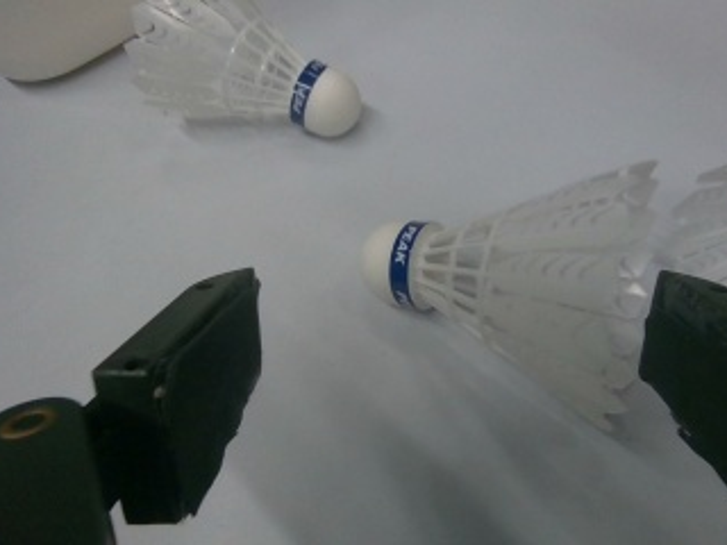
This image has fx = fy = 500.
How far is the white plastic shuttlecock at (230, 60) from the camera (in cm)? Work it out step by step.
Physical span ≈ 8.2 cm
Endpoints: (126, 45), (348, 77)
Span in the image = √((348 - 126)² + (77 - 45)²) = 224 px
Depth = focal length × physical span / span in the image = 500 × 8.2 / 224 = 18.3 cm
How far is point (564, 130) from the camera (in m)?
0.193
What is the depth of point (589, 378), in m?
0.103
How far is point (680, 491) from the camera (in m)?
0.123
